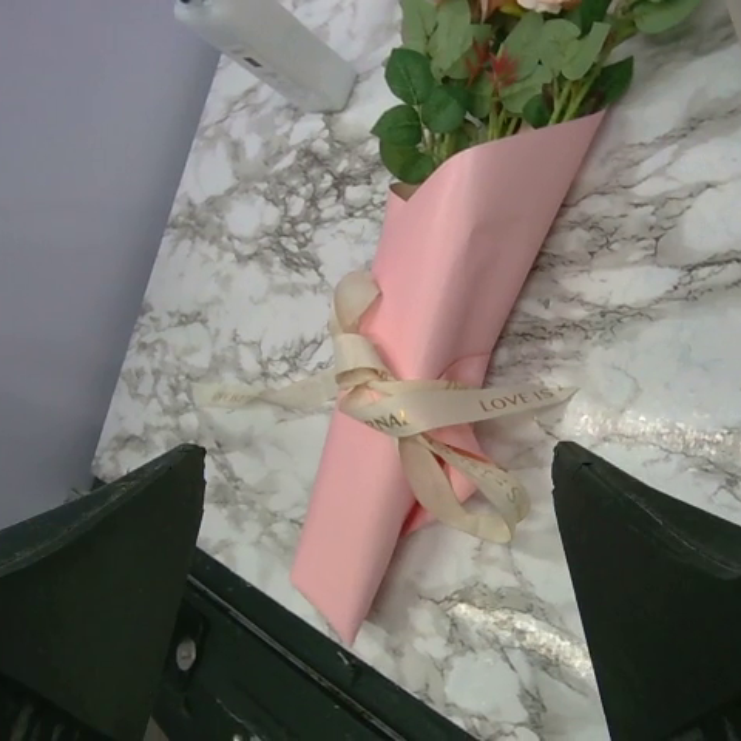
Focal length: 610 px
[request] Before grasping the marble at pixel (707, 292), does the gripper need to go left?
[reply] No.
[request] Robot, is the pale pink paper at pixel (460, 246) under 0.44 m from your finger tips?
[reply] Yes.
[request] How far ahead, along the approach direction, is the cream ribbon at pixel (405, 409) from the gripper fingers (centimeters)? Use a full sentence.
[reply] Projected onto the approach axis, the distance from the fingertips to the cream ribbon at pixel (405, 409) comes to 13.0 cm.
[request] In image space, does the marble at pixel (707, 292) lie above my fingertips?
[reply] Yes.
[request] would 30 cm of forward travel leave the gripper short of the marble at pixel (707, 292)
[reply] No.
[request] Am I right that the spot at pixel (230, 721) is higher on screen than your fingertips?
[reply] No.
